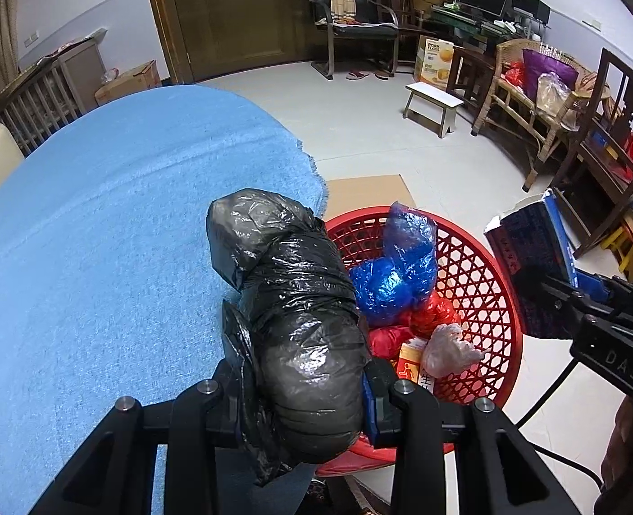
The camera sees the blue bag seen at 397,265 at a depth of 287 mm.
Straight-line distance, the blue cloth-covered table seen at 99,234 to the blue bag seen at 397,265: 310 mm.
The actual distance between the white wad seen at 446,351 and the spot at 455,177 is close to 1160 mm.
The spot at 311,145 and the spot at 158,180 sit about 1159 mm from each other.
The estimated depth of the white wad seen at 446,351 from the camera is 261 mm.
